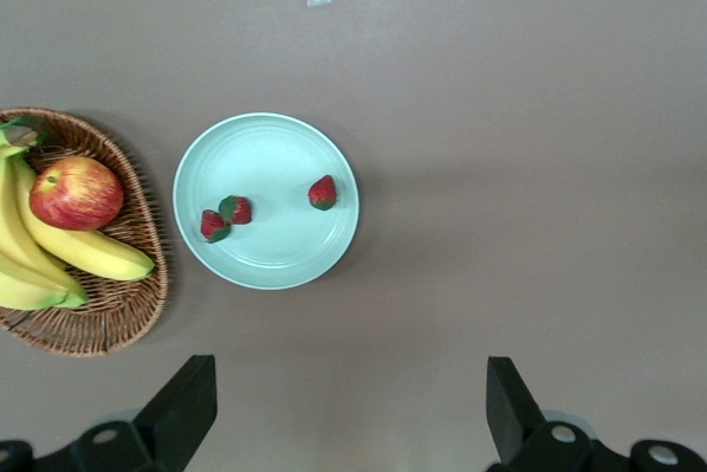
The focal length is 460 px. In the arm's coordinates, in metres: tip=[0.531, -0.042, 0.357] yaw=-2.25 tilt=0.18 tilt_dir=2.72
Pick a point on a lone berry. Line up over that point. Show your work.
Lone berry: at (322, 192)
Where the gripper would land: (357, 164)
Gap right in the image ≈ -0.037 m
Gap up in the image ≈ -0.021 m
Image right, in the arm's axes = (cos(yaw), sin(yaw)) = (cos(-2.25), sin(-2.25)) = (-0.628, -0.778)
Image up, in the arm's axes = (-sin(yaw), cos(yaw)) = (0.778, -0.628)
Move = gap right × image right + gap up × image up = -0.037 × (-0.628, -0.778) + (-0.021) × (0.778, -0.628) = (0.007, 0.042) m
New position = tip + move = (0.531, -0.042) + (0.007, 0.042) = (0.538, 0.000) m
Distance to move = √(0.007² + 0.042²) = 0.043 m
Lined up before moving (within 0.02 m)? 0.043 ≥ 0.02, so no
